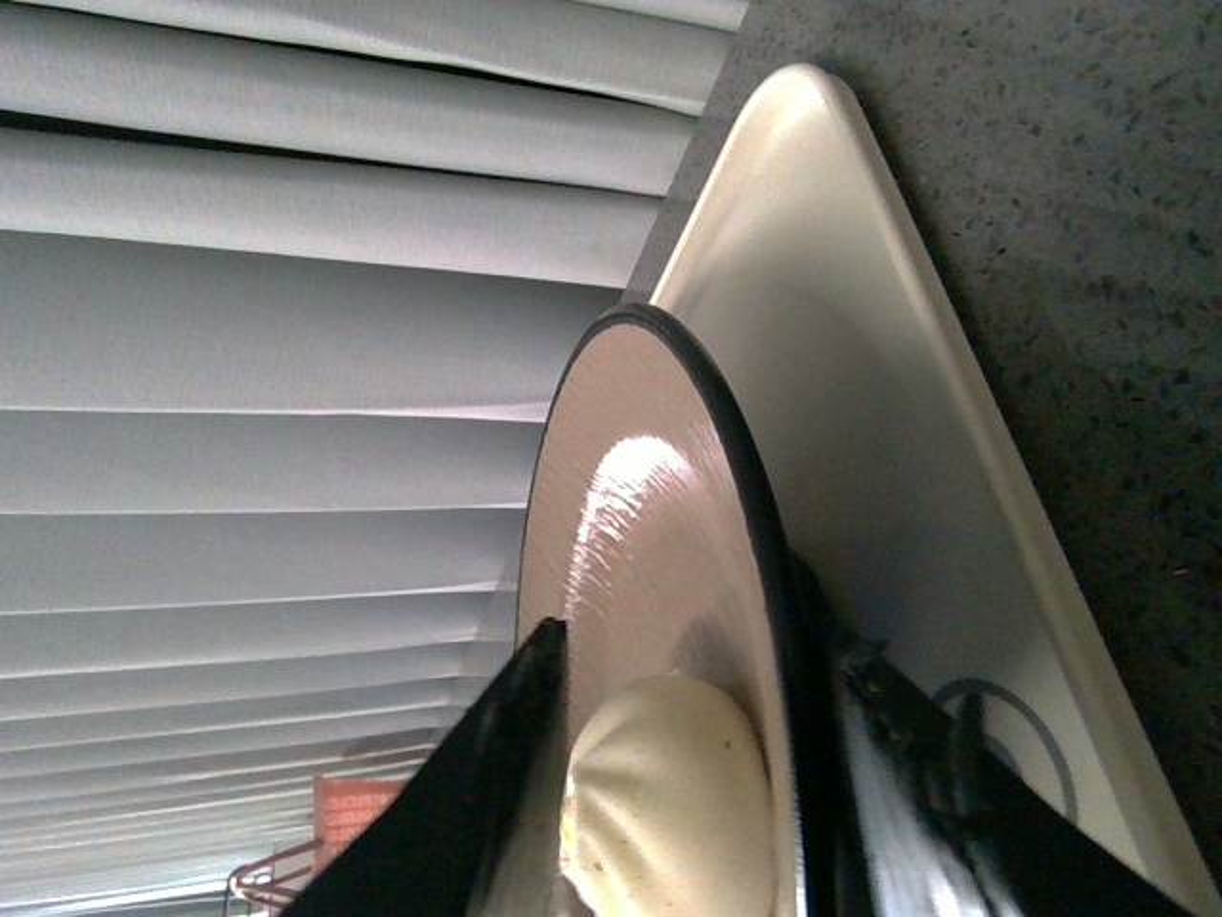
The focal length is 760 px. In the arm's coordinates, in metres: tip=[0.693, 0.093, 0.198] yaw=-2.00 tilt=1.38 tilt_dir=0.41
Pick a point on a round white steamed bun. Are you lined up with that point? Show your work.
Round white steamed bun: pixel (669, 801)
Going straight down, the gripper lands at: (773, 638)
Error right in the image ≈ -0.044 m
Error up in the image ≈ -0.031 m
Image right, in the arm's axes = (cos(yaw), sin(yaw)) = (cos(-2.00), sin(-2.00)) = (-0.416, -0.909)
Image up, in the arm's axes = (-sin(yaw), cos(yaw)) = (0.909, -0.416)
Move = error right · image right + error up · image up = -0.044 · (-0.416, -0.909) + (-0.031) · (0.909, -0.416) = (-0.010, 0.053) m
Goal = tip + move = (0.693, 0.093) + (-0.010, 0.053) = (0.683, 0.146) m
Length of the move = √((-0.010)² + 0.053²) = 0.054 m
Lined up (within 0.02 m)? 0.054 ≥ 0.02, so no
